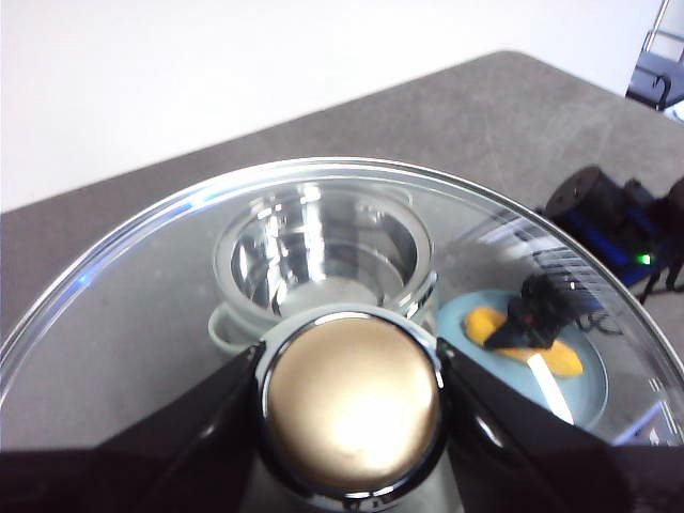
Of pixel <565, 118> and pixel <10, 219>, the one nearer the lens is pixel <10, 219>.
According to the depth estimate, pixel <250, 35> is 83.2 cm from the camera.
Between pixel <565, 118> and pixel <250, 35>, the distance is 60.6 cm.
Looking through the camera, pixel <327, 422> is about 10.2 cm away.
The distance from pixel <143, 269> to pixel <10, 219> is 73.7 cm.
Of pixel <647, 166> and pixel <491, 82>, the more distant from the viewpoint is pixel <491, 82>.
